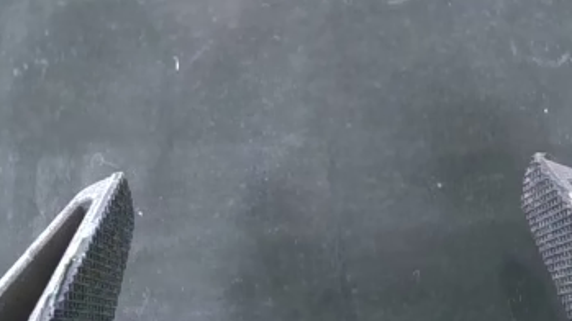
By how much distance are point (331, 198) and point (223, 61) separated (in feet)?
0.28

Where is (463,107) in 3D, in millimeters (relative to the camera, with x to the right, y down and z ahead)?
(76, -23, 230)

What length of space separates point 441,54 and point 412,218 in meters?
0.08

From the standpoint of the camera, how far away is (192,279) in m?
0.21

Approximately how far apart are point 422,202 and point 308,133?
2.21 inches

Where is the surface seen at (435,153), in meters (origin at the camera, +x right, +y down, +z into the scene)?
(0.062, -0.003, 0.222)

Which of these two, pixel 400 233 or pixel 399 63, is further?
pixel 399 63

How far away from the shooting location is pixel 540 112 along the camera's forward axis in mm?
226

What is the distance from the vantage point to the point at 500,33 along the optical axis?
0.803 ft

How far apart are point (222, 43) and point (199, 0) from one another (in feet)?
0.10

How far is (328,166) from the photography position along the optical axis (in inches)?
8.81

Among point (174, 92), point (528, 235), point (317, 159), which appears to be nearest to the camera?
point (528, 235)

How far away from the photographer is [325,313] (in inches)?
7.77

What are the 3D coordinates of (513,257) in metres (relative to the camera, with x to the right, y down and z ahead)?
(0.087, 0.037, 0.200)

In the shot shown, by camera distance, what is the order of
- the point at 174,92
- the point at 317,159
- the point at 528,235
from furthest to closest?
the point at 174,92 → the point at 317,159 → the point at 528,235

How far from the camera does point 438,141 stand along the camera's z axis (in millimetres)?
224

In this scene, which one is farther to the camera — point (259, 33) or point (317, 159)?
point (259, 33)

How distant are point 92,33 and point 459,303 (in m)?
0.21

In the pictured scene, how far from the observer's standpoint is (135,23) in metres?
0.27

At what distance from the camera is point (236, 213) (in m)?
0.22

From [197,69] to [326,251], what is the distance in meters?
0.11

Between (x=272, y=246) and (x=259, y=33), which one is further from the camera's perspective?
(x=259, y=33)

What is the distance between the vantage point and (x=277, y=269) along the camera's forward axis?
0.21 m
